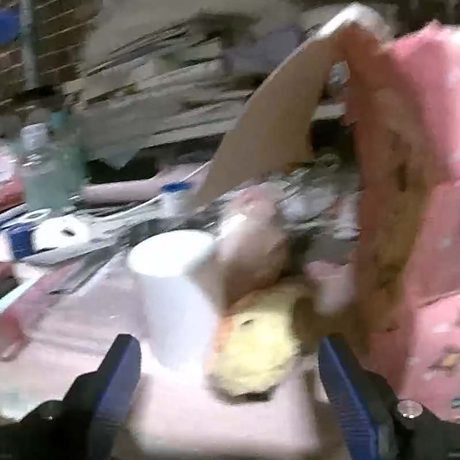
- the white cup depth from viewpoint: 5 inches
